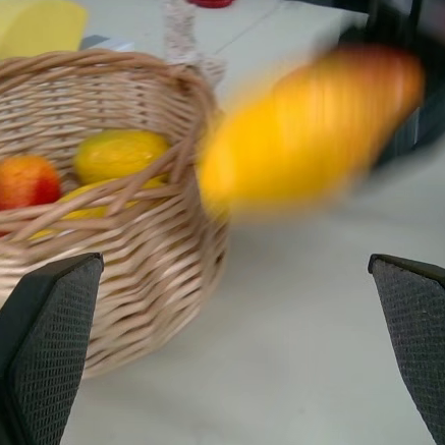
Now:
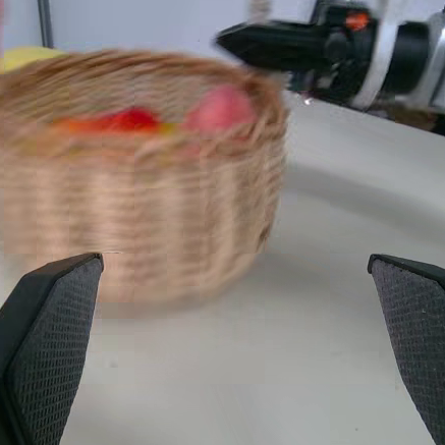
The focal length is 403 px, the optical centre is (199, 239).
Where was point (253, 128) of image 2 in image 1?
moved
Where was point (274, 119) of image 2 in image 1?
moved
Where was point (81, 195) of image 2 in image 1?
moved
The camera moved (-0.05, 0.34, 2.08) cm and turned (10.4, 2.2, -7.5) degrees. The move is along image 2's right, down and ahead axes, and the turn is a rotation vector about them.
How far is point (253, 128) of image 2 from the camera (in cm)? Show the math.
In image 1: it moved, so can't triangulate
Estimated depth ≈ 21.1 cm
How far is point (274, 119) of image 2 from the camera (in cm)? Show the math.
In image 1: it moved, so can't triangulate
Estimated depth ≈ 22.7 cm
